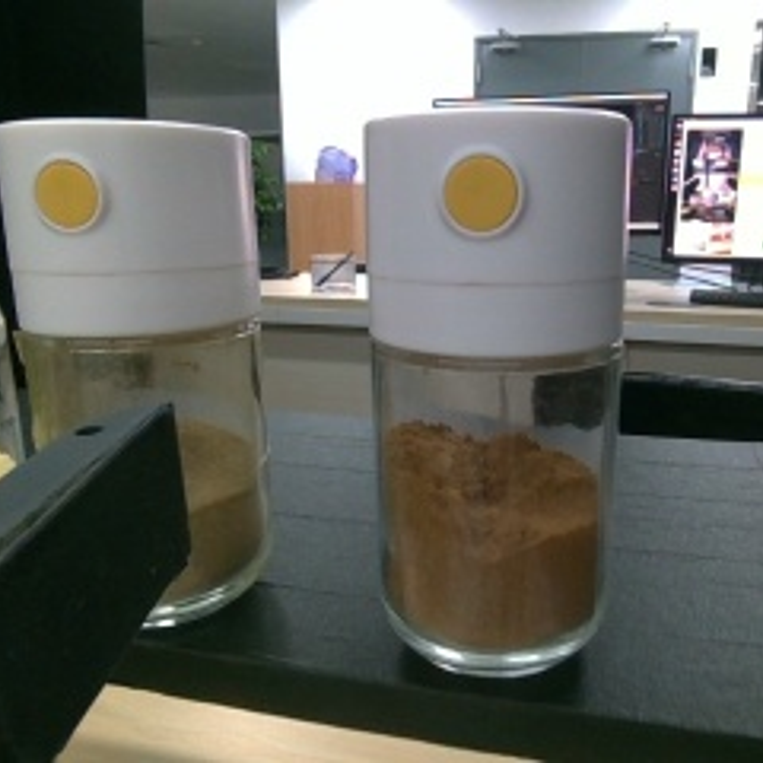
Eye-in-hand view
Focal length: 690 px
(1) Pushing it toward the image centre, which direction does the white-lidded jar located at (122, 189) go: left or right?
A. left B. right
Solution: B.
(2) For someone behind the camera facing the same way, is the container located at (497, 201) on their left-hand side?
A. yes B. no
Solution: B.
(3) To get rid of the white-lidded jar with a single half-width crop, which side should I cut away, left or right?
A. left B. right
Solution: A.
